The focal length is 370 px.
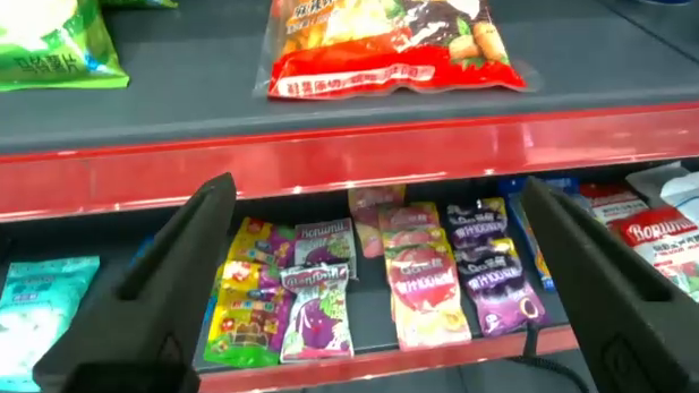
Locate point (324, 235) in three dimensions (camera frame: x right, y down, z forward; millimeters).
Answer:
(-44, 71, 673)

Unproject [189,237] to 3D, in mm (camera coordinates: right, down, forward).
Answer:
(-40, 10, 95)

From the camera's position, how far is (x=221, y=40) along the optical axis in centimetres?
32.2

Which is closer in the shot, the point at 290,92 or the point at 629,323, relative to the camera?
the point at 629,323

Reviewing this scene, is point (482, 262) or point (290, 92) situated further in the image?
point (482, 262)

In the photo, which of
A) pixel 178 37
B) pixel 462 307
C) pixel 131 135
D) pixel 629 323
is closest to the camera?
pixel 629 323

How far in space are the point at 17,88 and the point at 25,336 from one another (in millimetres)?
427

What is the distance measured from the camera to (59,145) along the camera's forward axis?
22.3 cm

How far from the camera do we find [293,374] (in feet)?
1.738

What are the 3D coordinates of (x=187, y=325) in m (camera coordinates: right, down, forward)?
(-0.038, 0.031, 0.088)

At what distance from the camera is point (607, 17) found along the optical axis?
1.179ft

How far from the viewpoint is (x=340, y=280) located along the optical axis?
0.581 m

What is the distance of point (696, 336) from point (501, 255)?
603mm

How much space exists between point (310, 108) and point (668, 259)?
0.699 m

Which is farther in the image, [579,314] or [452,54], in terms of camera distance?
[452,54]

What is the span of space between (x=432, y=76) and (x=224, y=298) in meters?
0.468

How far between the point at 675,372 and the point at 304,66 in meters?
0.237

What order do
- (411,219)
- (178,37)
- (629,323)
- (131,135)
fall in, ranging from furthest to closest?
(411,219), (178,37), (131,135), (629,323)

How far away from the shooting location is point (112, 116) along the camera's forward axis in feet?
0.787

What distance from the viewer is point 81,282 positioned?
0.596 m

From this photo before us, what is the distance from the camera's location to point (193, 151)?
0.751 feet

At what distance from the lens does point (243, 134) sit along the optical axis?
23.2 cm

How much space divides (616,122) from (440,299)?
0.385m
